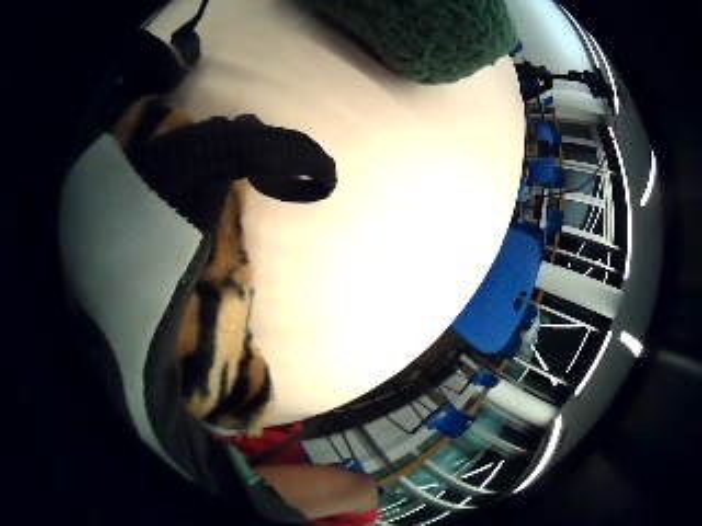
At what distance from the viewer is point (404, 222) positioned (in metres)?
0.10

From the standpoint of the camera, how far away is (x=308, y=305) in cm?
8.8

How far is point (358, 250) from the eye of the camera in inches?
3.59

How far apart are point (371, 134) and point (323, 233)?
60 millimetres

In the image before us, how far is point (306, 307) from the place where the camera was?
0.09 metres

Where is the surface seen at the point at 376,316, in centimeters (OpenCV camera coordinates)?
(1.4, 4.4, 11.0)

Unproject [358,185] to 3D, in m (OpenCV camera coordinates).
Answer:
(0.001, -0.035, 0.082)

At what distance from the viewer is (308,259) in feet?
0.27

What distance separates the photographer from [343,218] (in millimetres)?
84

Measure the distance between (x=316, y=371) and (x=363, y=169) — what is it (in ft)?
0.46

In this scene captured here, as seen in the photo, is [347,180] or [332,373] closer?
[347,180]

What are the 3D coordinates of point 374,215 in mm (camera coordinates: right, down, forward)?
(10, -21, 90)

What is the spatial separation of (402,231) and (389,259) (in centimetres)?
1.9

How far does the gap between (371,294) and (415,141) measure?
100 mm

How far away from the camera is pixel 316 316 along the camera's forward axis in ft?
0.30

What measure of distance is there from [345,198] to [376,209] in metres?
0.02

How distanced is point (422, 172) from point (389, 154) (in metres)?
0.03

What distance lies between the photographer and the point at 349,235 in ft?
0.29

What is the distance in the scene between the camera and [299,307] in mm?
86
